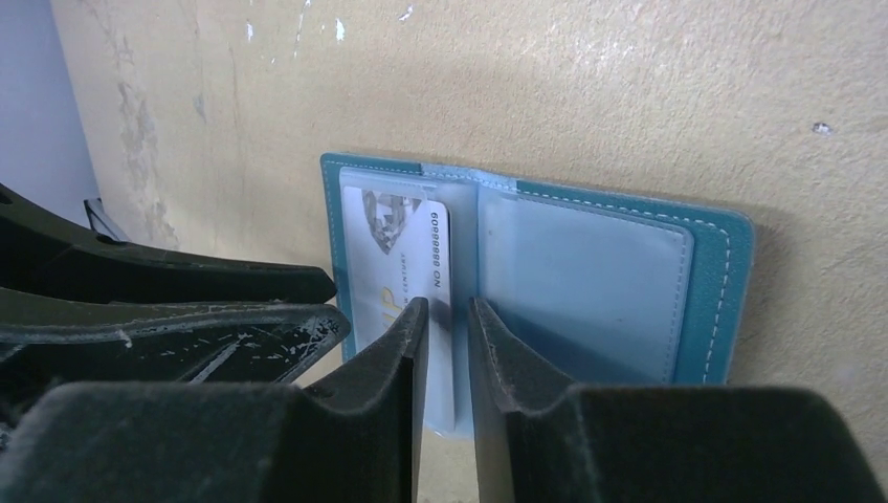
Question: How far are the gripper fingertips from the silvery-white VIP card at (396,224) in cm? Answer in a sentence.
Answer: The Euclidean distance from the gripper fingertips to the silvery-white VIP card at (396,224) is 3.2 cm.

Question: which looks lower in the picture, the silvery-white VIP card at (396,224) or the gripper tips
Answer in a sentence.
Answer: In the picture, the gripper tips appear lower than the silvery-white VIP card at (396,224).

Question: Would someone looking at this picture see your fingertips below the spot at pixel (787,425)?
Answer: No.

